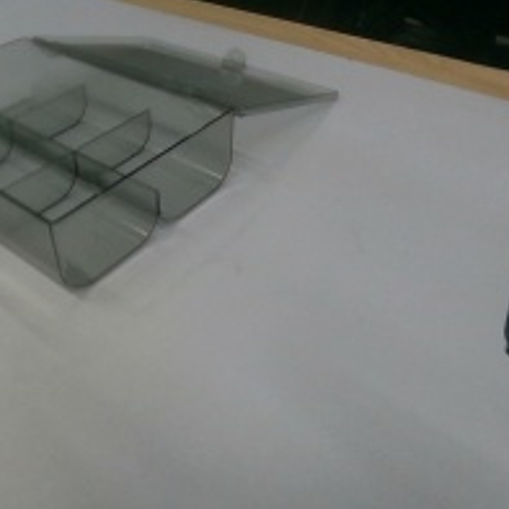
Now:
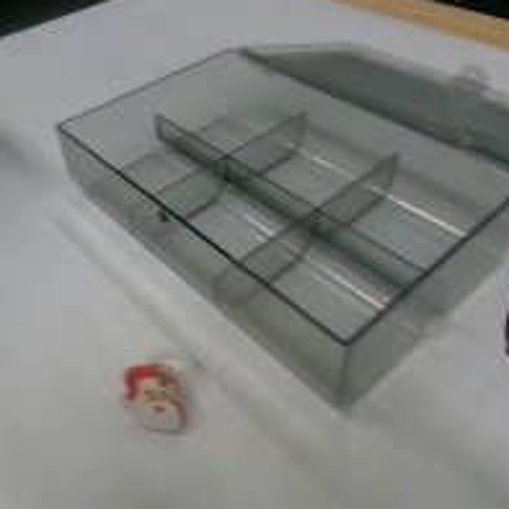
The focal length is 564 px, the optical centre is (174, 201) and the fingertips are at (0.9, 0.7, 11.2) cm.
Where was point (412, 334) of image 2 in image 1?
[140, 236]
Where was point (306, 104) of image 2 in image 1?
[86, 80]
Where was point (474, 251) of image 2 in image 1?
[181, 168]
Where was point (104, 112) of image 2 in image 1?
out of view
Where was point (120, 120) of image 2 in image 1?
out of view
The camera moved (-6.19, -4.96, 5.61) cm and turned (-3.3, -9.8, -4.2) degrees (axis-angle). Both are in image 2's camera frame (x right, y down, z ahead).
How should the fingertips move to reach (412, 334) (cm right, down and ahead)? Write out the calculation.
Same point in image 1: (140, 236)
Lens distortion: small
With the camera's turn undone = (140, 236) rotated by (3.3, 9.8, 4.2) degrees = (235, 204)
Parallax in x = 235 - 412 = -177 px
Pixels from centre = 235 - 174 = 61 px
Depth = (focal length * move right - pixels from centre * move ahead) / parallax = (564 * (-6.19) - 61 * 5.61) / (-177) = (-3491.16 - 342.21) / (-177) = -3833.37 / (-177) = 21.7 cm
Right of the camera = (x - centre x) * depth / focal length = (412 - 174) * 21.7 / 564 = 9.2 cm
Down from the camera = (y - centre y) * depth / focal length = (334 - 201) * 21.7 / 564 = 5.1 cm
Offset = (right, down, depth) - fingertips = (9.2, 5.1, 21.7) - (0.9, 0.7, 11.2) = (8.3, 4.4, 10.5) cm
Between the fingers? no
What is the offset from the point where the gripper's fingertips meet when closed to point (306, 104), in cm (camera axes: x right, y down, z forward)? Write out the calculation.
Same point in image 1: (86, 80)
Lens distortion: small
With the camera's turn undone = (86, 80) rotated by (3.3, 9.8, 4.2) degrees = (193, 44)
Parallax in x = 193 - 306 = -113 px
Pixels from centre = 193 - 174 = 19 px
Depth = (focal length * move right - pixels from centre * move ahead) / parallax = (564 * (-6.19) - 19 * 5.61) / (-113) = (-3491.16 - 106.59) / (-113) = -3597.75 / (-113) = 31.8 cm
Right of the camera = (x - centre x) * depth / focal length = (306 - 174) * 31.8 / 564 = 7.4 cm
Down from the camera = (y - centre y) * depth / focal length = (104 - 201) * 31.8 / 564 = -5.5 cm
Offset = (right, down, depth) - fingertips = (7.4, -5.5, 31.8) - (0.9, 0.7, 11.2) = (6.5, -6.2, 20.6) cm
Between the fingers? no
